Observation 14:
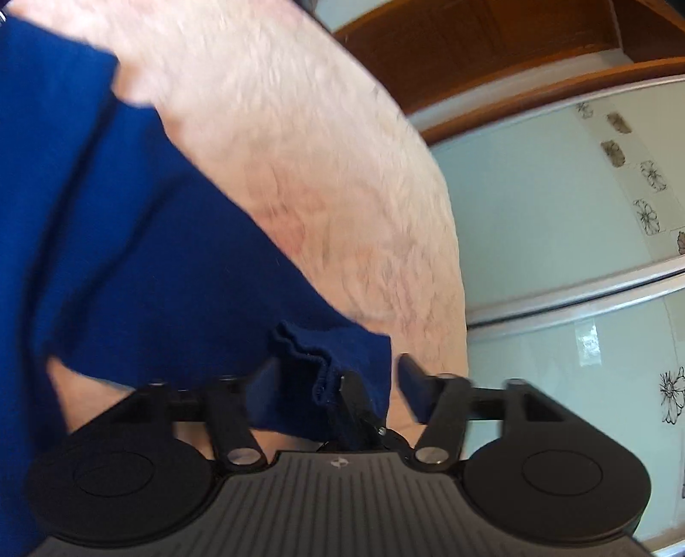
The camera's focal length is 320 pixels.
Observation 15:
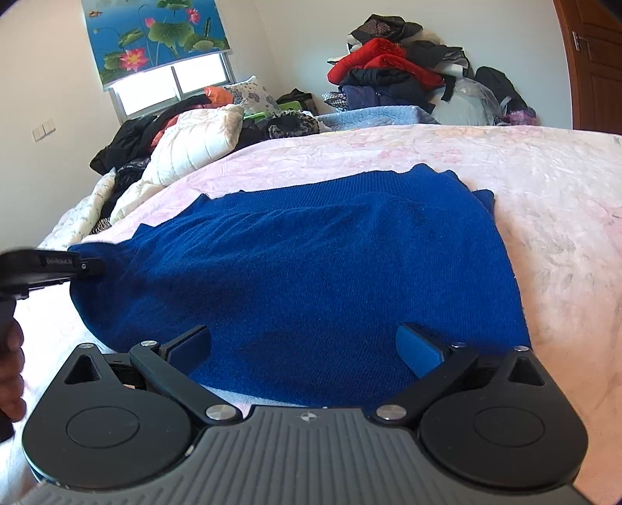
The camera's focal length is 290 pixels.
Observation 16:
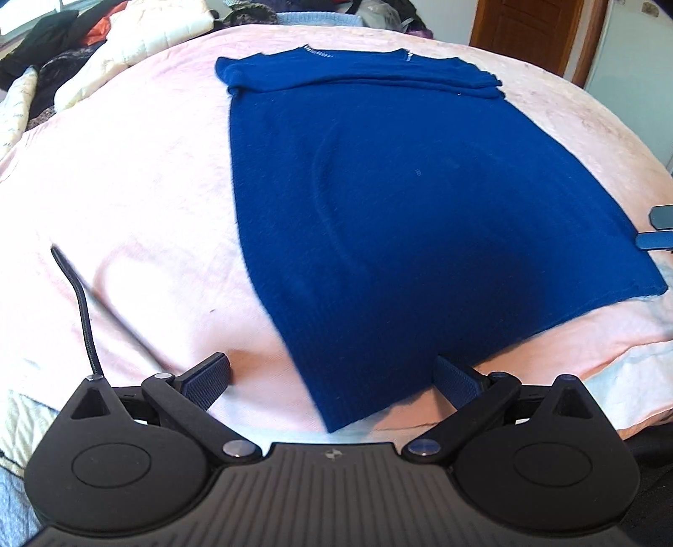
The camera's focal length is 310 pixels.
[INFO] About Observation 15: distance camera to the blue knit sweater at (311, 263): 20.0 centimeters.
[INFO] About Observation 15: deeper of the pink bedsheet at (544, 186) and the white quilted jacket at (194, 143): The white quilted jacket.
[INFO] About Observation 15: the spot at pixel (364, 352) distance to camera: 12.9 centimeters.
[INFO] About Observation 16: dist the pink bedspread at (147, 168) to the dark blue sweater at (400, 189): 22.0 centimeters.
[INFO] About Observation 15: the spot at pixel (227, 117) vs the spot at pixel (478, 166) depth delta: 43.6 centimeters.
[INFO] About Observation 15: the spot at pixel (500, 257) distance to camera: 14.3 centimeters.
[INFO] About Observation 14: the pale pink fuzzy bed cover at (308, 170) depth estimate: 26.2 centimeters.
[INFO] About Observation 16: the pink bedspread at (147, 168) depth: 23.7 centimeters.
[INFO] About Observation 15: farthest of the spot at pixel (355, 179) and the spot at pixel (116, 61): The spot at pixel (116, 61).
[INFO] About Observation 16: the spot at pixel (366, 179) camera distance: 22.5 centimeters.
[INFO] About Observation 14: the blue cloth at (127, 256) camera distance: 12.2 centimeters.
